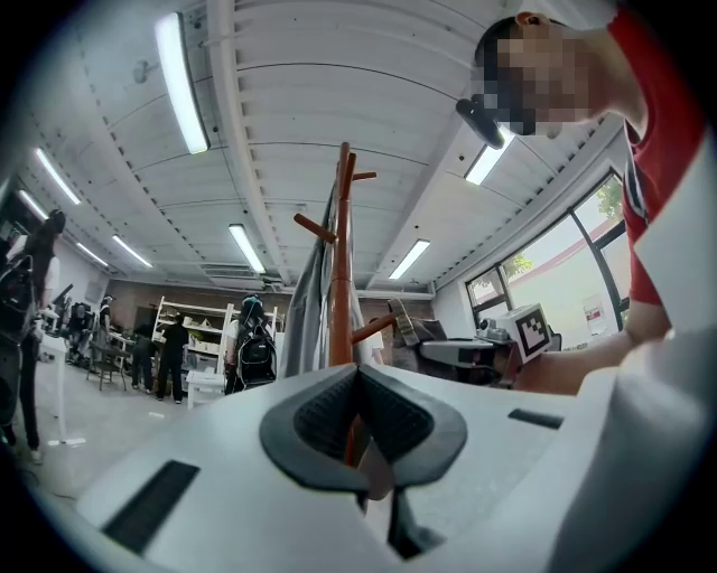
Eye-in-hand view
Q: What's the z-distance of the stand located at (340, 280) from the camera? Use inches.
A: 8.1
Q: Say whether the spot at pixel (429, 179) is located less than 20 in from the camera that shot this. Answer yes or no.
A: No
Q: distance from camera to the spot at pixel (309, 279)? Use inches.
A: 10.1
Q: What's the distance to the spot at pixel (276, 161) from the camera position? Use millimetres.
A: 942
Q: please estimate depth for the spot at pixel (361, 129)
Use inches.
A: 32.3
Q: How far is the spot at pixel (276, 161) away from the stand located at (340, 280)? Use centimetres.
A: 125.4
